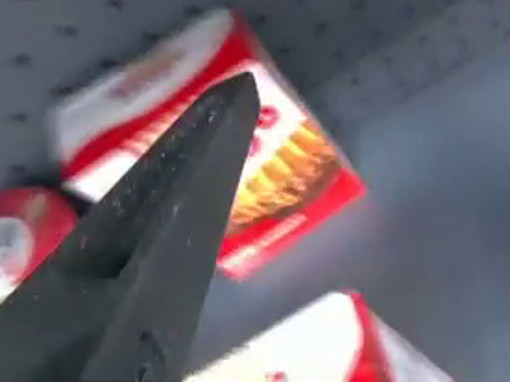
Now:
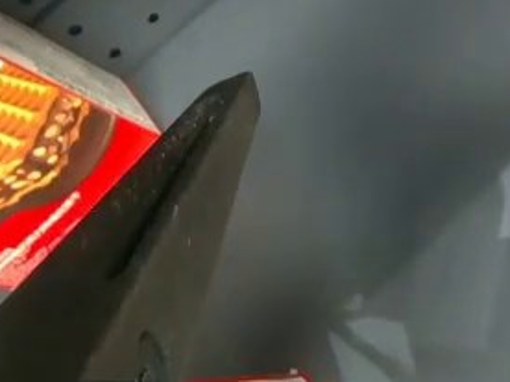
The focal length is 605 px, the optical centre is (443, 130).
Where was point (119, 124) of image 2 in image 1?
[344, 174]
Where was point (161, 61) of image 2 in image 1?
[365, 133]
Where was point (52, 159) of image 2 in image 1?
[301, 188]
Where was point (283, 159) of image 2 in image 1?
[452, 217]
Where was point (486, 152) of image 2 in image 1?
out of view
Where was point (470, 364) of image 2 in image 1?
out of view
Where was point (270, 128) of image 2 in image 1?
[444, 193]
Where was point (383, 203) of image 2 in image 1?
out of view
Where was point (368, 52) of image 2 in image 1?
out of view
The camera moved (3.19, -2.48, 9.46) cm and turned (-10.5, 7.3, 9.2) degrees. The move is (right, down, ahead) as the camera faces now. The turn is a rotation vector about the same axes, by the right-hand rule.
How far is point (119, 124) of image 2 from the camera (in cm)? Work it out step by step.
Match in image 1: (344, 174)
Lens distortion: small
With the camera's turn undone = (344, 174) rotated by (10.5, -7.3, -9.2) degrees = (262, 85)
Disparity in x = 262 - 119 = 143 px
Pixels from centre = 262 - 443 = -181 px
Depth = (focal length * move right - pixels from centre * move ahead) / disparity = (605 * 3.19 - (-181) * 9.46) / 143 = (1929.95 - (-1712.26)) / 143 = 3642.21 / 143 = 25.5 cm
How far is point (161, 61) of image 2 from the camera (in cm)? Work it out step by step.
Match in image 1: (365, 133)
Lens distortion: small
With the camera's turn undone = (365, 133) rotated by (10.5, -7.3, -9.2) degrees = (276, 39)
Disparity in x = 276 - 161 = 115 px
Pixels from centre = 276 - 443 = -167 px
Depth = (focal length * move right - pixels from centre * move ahead) / disparity = (605 * 3.19 - (-167) * 9.46) / 115 = (1929.95 - (-1579.82)) / 115 = 3509.77 / 115 = 30.5 cm
